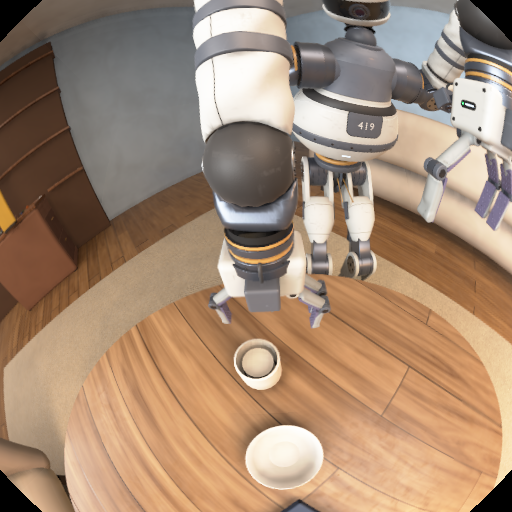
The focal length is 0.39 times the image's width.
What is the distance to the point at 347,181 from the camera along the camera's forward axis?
589 millimetres

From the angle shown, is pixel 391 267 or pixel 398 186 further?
pixel 398 186

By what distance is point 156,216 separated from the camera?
1930mm

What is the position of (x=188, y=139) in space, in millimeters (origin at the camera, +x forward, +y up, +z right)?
(2349, 1612, -934)

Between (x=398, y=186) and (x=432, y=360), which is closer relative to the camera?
(x=432, y=360)

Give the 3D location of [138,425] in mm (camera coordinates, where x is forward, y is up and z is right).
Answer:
(293, -399, -276)

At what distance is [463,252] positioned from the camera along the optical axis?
105.9 centimetres

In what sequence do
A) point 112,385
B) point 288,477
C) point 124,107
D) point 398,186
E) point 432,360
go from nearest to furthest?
1. point 288,477
2. point 432,360
3. point 112,385
4. point 398,186
5. point 124,107

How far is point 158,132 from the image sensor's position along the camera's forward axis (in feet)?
6.609

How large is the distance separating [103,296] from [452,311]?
234.1cm

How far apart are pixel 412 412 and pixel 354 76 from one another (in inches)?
28.41

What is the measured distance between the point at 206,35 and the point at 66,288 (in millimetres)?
2223

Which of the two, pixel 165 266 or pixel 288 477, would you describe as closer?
pixel 288 477

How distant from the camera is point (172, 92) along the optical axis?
1.812 meters

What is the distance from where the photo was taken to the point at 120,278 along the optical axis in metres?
1.285

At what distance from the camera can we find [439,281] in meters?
0.942

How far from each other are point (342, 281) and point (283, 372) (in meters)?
0.305

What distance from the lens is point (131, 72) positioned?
1.309 metres

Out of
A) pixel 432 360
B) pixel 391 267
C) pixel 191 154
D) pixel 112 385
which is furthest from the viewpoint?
pixel 191 154

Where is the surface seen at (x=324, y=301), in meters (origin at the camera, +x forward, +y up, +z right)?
(0.237, -0.057, 0.086)

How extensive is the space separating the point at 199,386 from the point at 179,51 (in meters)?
3.251

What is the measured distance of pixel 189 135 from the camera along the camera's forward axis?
232.5 cm

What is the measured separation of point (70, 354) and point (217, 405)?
1.301 m
